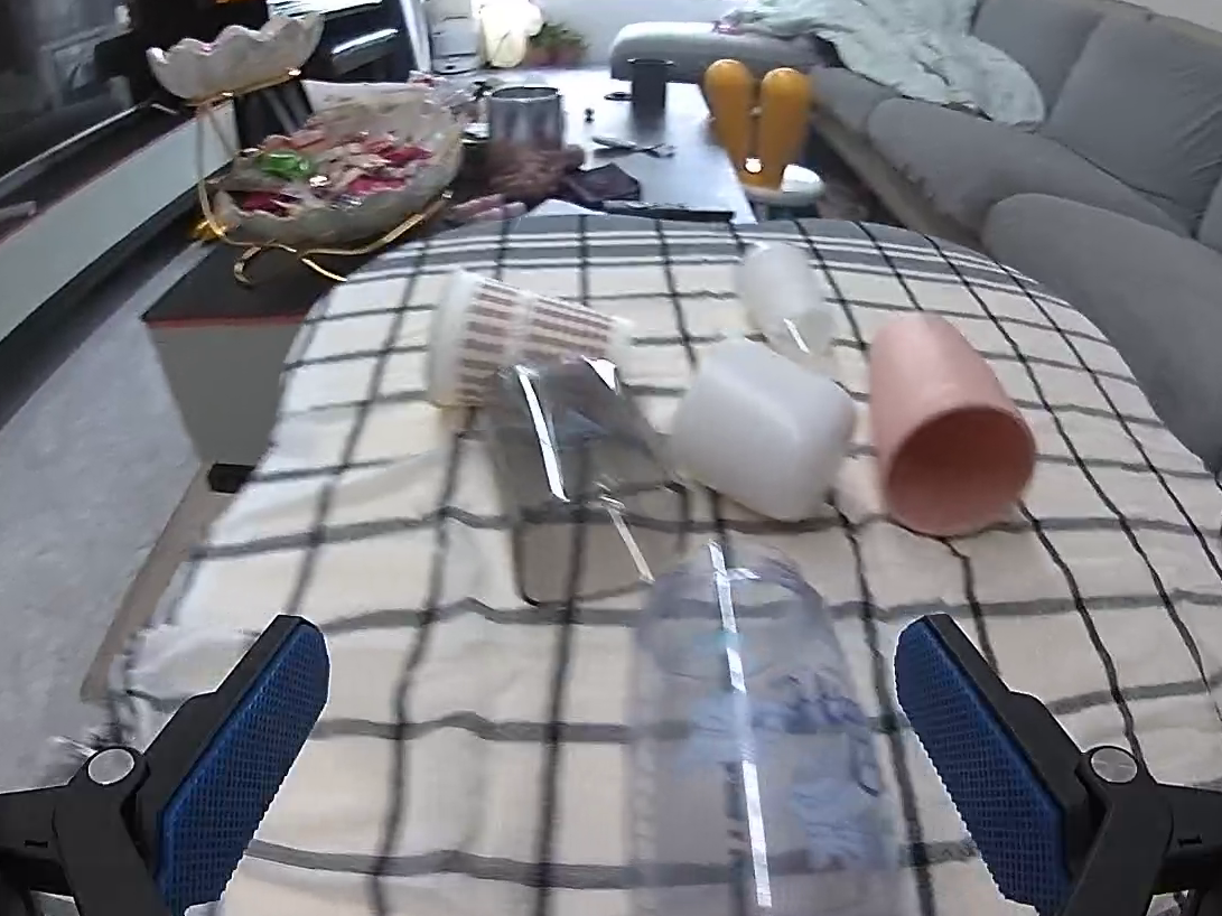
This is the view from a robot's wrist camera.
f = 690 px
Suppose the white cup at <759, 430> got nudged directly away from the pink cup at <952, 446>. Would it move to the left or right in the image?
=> left
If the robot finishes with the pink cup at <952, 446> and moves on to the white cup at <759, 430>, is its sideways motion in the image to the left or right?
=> left
